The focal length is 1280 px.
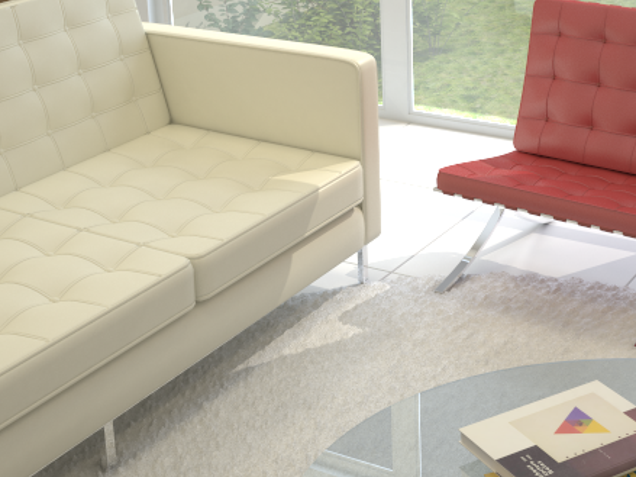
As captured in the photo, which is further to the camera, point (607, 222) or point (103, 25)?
point (103, 25)

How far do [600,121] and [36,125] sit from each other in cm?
169

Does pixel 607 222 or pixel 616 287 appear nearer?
pixel 607 222

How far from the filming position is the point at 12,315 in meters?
2.99

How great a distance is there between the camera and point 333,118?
3.81 meters

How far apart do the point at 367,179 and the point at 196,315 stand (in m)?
0.81

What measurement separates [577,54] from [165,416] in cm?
168

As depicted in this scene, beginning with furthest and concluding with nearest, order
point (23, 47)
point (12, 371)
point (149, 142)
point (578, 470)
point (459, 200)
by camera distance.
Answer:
point (459, 200) → point (149, 142) → point (23, 47) → point (12, 371) → point (578, 470)

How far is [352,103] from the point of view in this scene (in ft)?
12.3

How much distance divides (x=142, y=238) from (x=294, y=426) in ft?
2.00

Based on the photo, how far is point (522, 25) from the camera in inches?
198

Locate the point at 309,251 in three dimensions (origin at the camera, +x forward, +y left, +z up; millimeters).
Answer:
(3646, 22, -34)

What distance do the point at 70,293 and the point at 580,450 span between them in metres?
1.32

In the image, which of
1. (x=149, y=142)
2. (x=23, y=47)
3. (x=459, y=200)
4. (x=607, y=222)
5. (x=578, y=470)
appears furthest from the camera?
(x=459, y=200)

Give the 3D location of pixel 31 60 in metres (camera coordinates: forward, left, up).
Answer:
(3.74, 0.82, 0.51)

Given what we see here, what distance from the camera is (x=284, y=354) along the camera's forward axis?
11.9ft

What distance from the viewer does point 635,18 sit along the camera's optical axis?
384cm

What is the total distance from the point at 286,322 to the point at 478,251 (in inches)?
26.5

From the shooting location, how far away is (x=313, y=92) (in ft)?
12.5

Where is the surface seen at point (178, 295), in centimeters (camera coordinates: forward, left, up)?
(317, 33, -13)

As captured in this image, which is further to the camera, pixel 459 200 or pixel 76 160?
pixel 459 200

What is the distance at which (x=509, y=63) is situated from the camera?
5132 millimetres

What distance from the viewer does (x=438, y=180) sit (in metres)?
3.80
